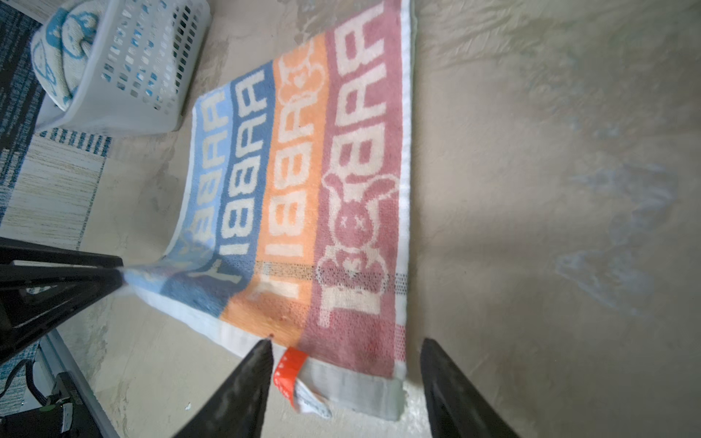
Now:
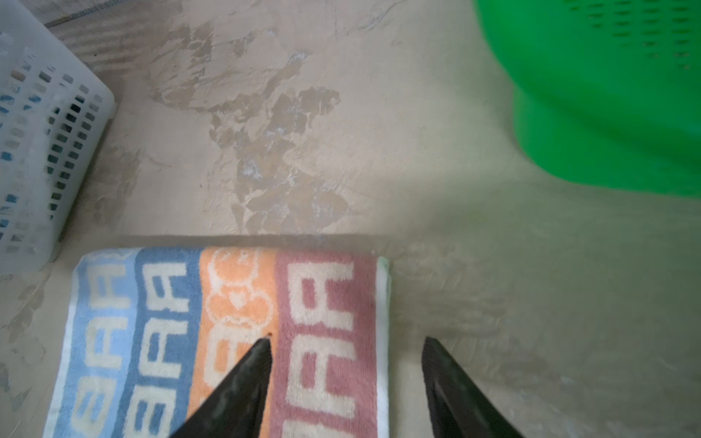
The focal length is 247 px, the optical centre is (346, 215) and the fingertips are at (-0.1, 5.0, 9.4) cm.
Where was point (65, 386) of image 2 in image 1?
[192, 182]
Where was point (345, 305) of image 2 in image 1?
[378, 36]
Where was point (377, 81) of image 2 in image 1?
out of view
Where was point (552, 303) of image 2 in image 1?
out of view
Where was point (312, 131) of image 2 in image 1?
out of view
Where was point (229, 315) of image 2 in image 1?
[294, 95]
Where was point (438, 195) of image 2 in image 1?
out of view
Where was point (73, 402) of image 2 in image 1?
[197, 190]
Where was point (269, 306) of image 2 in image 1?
[322, 73]
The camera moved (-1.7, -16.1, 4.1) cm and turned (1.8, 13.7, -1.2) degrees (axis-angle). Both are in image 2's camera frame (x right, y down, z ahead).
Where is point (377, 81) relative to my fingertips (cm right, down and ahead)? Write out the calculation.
Match in image 1: out of view, so can't triangulate
Estimated depth ≈ 18.3 cm
Right of the camera ≈ 2.3 cm
Down from the camera ≈ -9.3 cm
From the fingertips = (right, down, depth) − fingertips = (2.3, -9.3, 18.3) − (-0.1, 5.0, 9.4) = (2.4, -14.3, 8.9) cm
Between the fingers? no
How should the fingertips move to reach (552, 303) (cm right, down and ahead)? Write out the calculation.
Match in image 1: out of view, so can't triangulate
Estimated depth ≈ 12.1 cm
Right of the camera ≈ 10.1 cm
Down from the camera ≈ 4.1 cm
From the fingertips = (right, down, depth) − fingertips = (10.1, 4.1, 12.1) − (-0.1, 5.0, 9.4) = (10.2, -0.9, 2.7) cm
Between the fingers? no
